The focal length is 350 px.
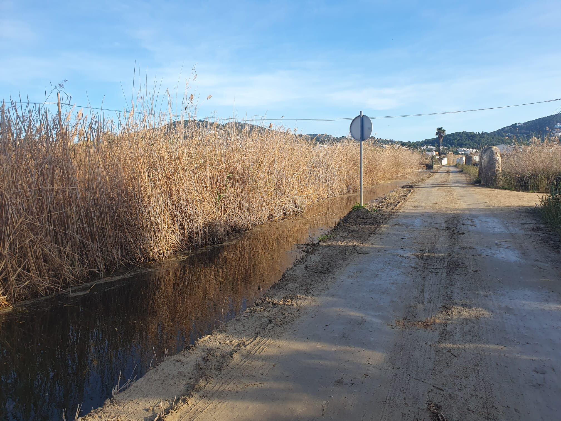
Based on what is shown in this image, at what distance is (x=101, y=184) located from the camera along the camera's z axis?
5.65 m

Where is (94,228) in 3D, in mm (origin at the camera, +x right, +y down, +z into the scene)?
(-2931, 278, 5512)

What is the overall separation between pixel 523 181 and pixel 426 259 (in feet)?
40.9

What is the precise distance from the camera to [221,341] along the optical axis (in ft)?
10.7

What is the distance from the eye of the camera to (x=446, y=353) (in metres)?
2.87

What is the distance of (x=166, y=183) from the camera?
6707 mm

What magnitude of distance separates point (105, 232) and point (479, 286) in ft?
18.0

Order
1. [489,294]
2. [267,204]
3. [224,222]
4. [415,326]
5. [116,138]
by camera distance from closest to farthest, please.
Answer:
[415,326] → [489,294] → [116,138] → [224,222] → [267,204]

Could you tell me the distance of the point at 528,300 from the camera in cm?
382

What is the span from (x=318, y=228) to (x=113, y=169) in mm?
5045

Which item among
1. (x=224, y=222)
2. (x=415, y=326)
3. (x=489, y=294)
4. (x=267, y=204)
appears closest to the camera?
(x=415, y=326)

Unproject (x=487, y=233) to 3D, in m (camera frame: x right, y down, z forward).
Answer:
(4.09, 0.46, 6.90)

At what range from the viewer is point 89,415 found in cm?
236

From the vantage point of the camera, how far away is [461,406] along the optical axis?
2266 millimetres

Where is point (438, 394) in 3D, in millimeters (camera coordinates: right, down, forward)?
(1072, 1250, 2375)

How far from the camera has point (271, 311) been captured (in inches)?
153

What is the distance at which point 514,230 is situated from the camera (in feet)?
23.1

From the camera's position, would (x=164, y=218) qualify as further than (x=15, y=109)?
Yes

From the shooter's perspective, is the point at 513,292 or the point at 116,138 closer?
the point at 513,292

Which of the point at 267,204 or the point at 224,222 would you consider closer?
the point at 224,222

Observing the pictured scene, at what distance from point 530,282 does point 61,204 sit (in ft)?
21.1

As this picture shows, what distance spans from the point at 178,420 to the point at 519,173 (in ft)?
56.1

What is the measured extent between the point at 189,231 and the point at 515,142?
17950mm
